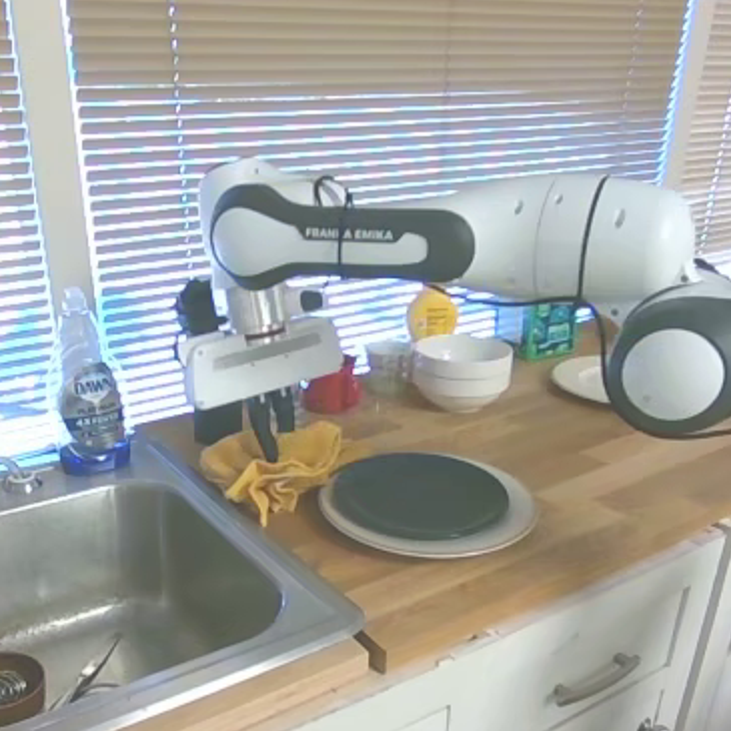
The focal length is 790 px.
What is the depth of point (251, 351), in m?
0.909
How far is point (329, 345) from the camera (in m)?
0.950
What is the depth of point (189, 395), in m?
0.896
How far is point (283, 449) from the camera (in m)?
0.960
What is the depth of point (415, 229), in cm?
67.3
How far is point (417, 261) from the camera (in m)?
0.683
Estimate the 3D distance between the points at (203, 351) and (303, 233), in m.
0.211
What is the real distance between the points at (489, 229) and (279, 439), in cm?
37.9
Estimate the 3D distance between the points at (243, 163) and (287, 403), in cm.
27.4
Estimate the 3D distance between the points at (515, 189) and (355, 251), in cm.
14.2
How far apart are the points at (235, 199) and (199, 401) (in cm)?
23.7
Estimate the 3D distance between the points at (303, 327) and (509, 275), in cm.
29.1
